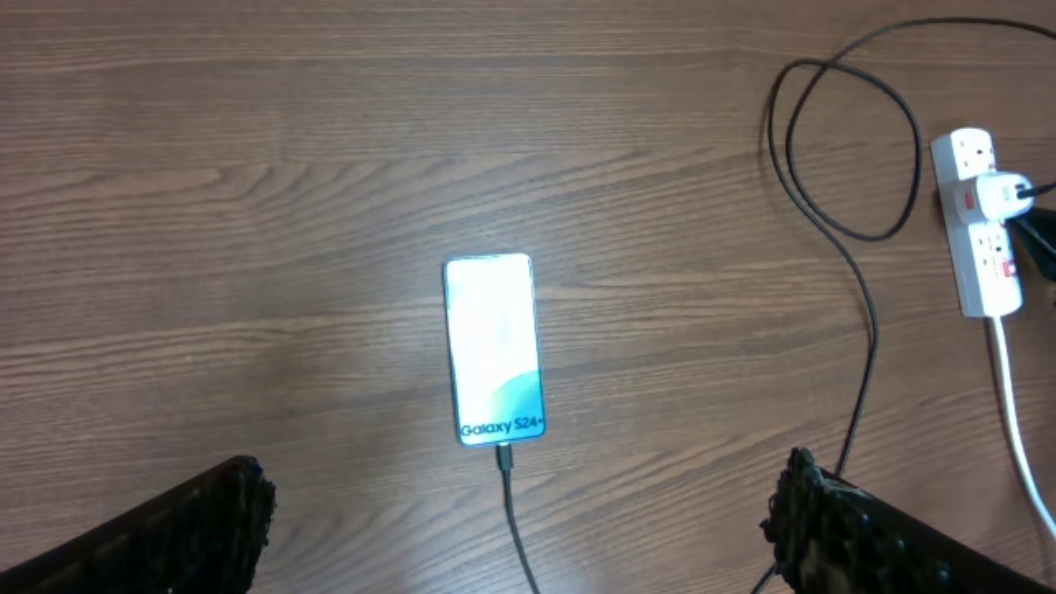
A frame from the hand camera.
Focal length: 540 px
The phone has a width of 7.3 centimeters.
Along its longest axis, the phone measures 15.7 centimeters.
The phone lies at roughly 45.6 centimeters from the camera.
